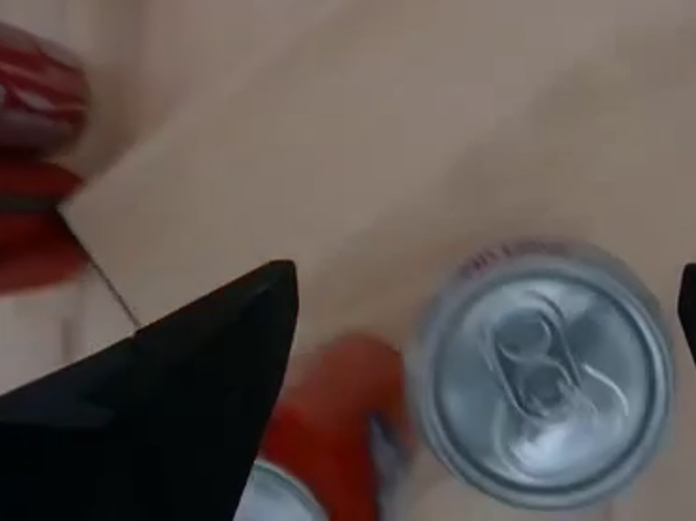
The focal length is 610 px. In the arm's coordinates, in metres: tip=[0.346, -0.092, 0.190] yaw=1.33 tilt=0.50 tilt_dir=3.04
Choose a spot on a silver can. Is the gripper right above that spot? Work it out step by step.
Silver can: at (544, 395)
Where the gripper would land: (493, 291)
Gap right in the picture: about 0.011 m
Gap up in the picture: about -0.022 m
Picture right, in the arm's axes = (cos(yaw), sin(yaw)) = (cos(1.33), sin(1.33)) = (0.238, 0.971)
Picture up, in the arm's axes = (-sin(yaw), cos(yaw)) = (-0.971, 0.238)
Move = gap right * picture right + gap up * picture up = 0.011 * (0.238, 0.971) + (-0.022) * (-0.971, 0.238) = (0.024, 0.005) m
New position = tip + move = (0.346, -0.092) + (0.024, 0.005) = (0.370, -0.087) m
Distance to move = sqrt(0.024^2 + 0.005^2) = 0.025 m
Lined up (within 0.02 m)? 0.025 >= 0.02, so no
